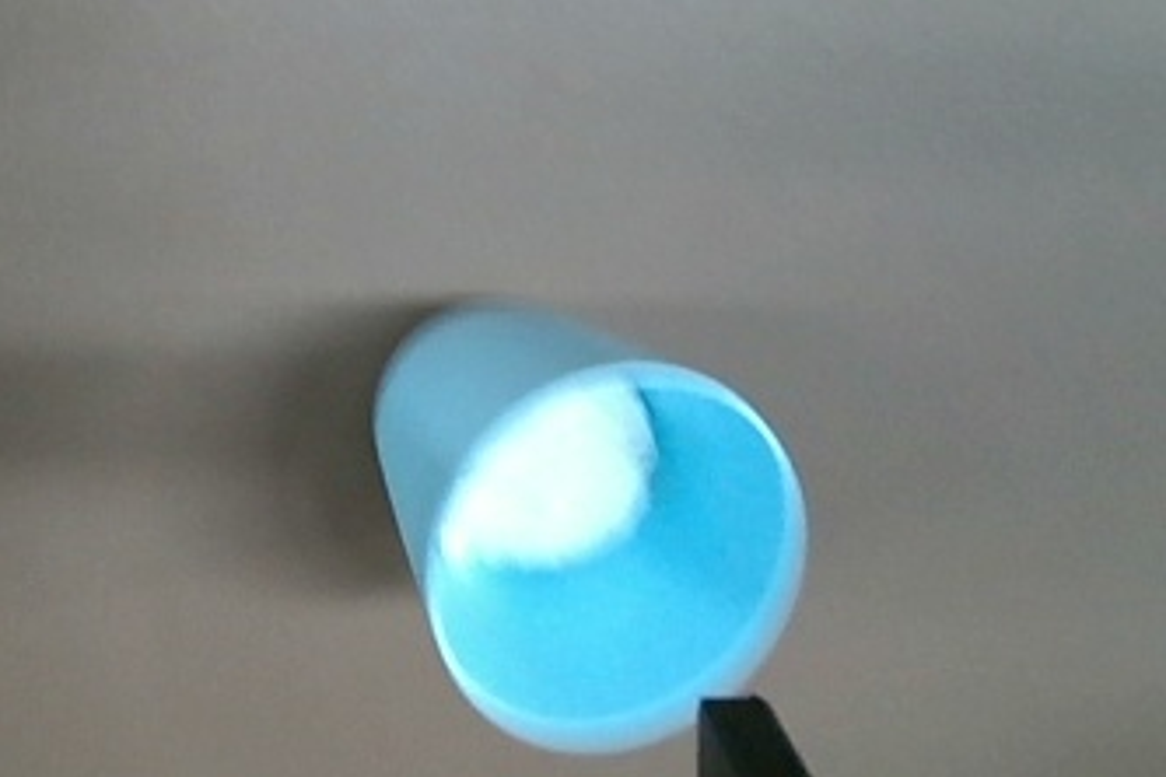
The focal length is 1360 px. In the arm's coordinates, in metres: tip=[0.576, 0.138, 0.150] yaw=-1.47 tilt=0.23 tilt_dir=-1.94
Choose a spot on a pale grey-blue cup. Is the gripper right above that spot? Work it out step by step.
Pale grey-blue cup: pixel (593, 530)
Spot straight below the gripper: (205, 350)
Gap right in the picture ~ 0.086 m
Gap up in the picture ~ -0.044 m
Picture right, in the arm's axes = (cos(yaw), sin(yaw)) = (cos(-1.47), sin(-1.47)) = (0.101, -0.995)
Picture up, in the arm's axes = (-sin(yaw), cos(yaw)) = (0.995, 0.101)
Move = gap right * picture right + gap up * picture up = 0.086 * (0.101, -0.995) + (-0.044) * (0.995, 0.101) = (-0.035, -0.090) m
New position = tip + move = (0.576, 0.138) + (-0.035, -0.090) = (0.541, 0.048) m
Length of the move = sqrt((-0.035)**2 + (-0.090)**2) = 0.097 m
Lined up (within 0.02 m)? 0.097 >= 0.02, so no
